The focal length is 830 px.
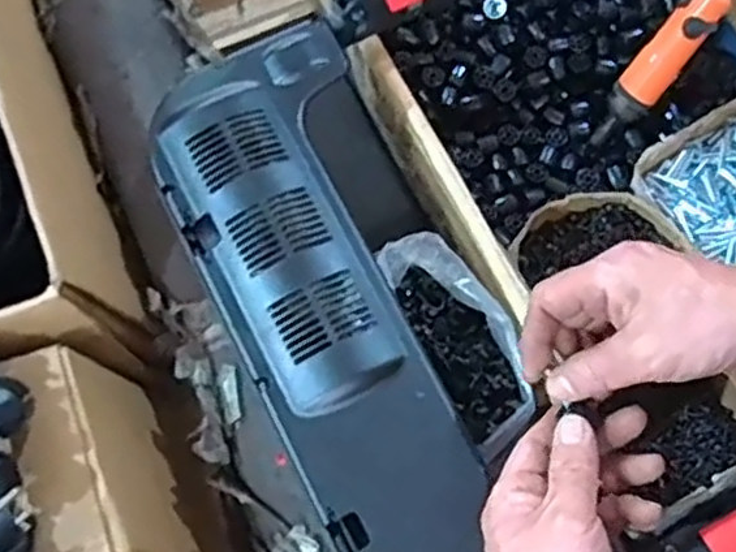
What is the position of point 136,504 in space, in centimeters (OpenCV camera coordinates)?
(-15.4, 15.6, 57.2)

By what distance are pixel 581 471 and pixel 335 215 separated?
0.255 metres

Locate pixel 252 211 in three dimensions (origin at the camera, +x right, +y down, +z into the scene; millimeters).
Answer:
(-78, -43, 597)

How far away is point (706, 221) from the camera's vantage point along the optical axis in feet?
2.481

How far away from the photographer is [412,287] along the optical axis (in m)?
0.660

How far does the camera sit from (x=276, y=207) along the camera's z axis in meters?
0.597

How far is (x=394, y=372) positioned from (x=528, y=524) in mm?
157

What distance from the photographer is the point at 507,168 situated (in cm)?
80.9

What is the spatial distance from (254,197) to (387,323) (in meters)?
0.130

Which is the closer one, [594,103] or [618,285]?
[618,285]

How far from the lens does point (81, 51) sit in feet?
2.362

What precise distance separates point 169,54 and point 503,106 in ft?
1.024

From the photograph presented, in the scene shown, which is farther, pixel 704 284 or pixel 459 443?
pixel 459 443

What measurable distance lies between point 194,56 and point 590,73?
0.375 metres

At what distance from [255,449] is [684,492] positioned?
37.5cm

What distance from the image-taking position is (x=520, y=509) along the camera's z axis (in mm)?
457

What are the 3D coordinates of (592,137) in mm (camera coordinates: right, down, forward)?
(225, -137, 819)

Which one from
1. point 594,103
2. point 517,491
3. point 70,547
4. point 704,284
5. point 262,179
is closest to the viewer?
point 704,284

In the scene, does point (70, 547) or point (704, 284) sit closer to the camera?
point (704, 284)

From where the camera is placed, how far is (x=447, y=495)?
0.547m

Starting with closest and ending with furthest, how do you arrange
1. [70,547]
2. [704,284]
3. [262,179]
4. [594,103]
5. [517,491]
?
1. [704,284]
2. [517,491]
3. [70,547]
4. [262,179]
5. [594,103]

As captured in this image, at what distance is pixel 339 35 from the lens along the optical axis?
0.666 meters

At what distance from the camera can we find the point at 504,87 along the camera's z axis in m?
0.823
